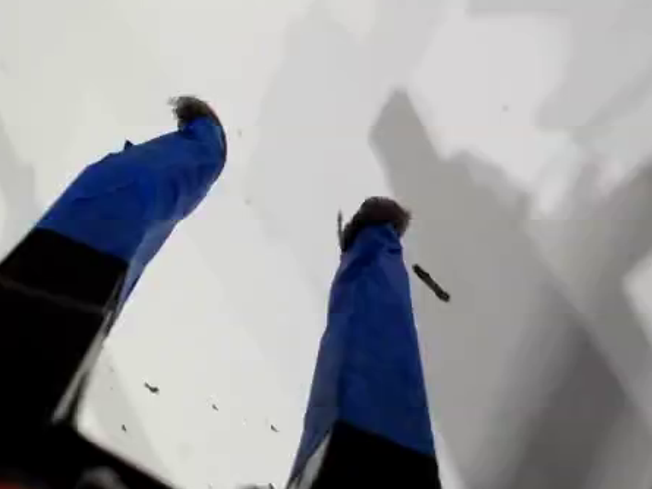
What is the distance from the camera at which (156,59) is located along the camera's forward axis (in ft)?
1.01

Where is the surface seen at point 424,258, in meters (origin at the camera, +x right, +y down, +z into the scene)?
(0.029, 0.004, 0.210)

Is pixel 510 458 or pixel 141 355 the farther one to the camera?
pixel 141 355

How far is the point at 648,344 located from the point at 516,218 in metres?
0.05

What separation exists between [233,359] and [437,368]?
9.9 centimetres

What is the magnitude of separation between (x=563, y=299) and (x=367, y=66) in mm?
98

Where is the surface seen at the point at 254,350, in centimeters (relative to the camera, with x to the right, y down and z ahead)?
(-2.7, 4.0, 26.9)

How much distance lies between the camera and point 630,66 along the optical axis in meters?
0.17

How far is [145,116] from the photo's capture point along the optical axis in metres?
0.31

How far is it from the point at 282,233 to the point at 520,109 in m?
0.10

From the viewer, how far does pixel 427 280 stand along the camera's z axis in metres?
0.21

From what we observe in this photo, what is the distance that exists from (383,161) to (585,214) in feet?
0.23

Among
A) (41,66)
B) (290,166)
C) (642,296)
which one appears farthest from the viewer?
(41,66)

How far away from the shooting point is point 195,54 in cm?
29.0

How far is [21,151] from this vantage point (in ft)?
1.34

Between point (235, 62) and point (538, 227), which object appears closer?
point (538, 227)

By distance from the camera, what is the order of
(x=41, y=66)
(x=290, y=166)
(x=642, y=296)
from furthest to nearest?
(x=41, y=66), (x=290, y=166), (x=642, y=296)

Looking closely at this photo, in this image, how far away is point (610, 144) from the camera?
0.557ft

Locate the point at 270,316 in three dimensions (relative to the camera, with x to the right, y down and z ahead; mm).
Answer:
(-20, 27, 262)

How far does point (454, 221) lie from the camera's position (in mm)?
203

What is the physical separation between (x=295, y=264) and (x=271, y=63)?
0.07 metres

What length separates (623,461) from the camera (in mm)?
171

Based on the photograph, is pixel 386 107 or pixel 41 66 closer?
pixel 386 107
